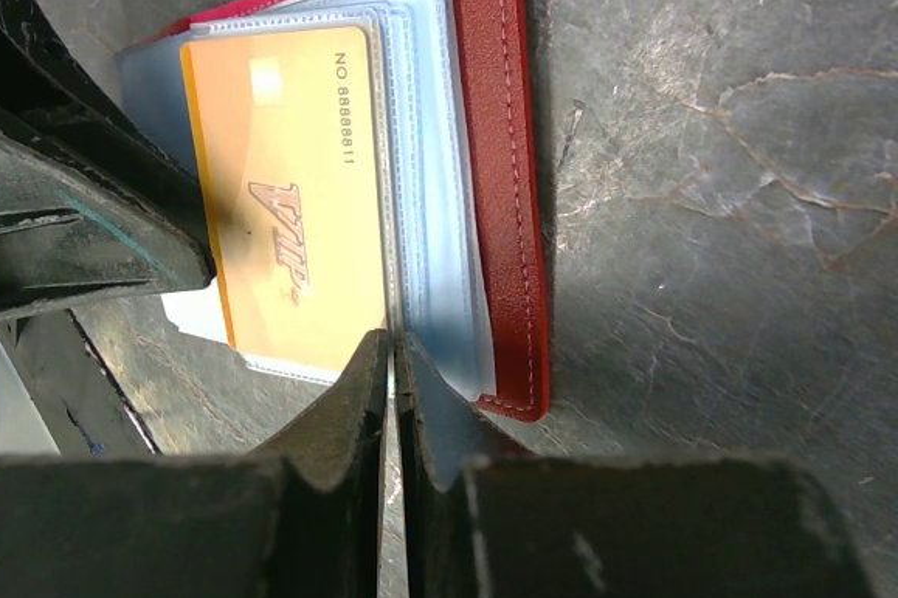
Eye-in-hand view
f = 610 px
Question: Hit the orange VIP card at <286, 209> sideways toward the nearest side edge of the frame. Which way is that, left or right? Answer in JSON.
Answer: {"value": "left"}

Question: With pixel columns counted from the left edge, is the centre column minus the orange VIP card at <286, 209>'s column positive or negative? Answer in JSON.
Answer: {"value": "positive"}

